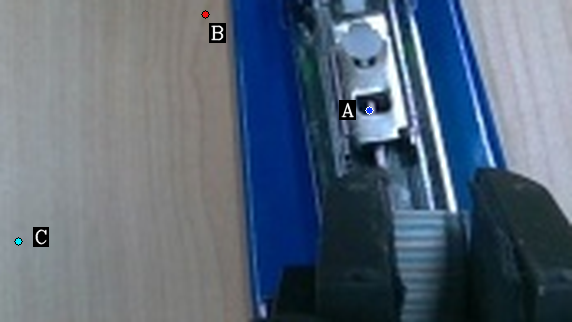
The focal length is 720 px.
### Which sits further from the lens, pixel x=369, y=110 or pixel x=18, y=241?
Pixel x=18, y=241

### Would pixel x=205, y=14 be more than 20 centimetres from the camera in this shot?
No

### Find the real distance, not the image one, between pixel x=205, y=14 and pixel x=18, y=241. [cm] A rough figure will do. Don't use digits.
Seven centimetres

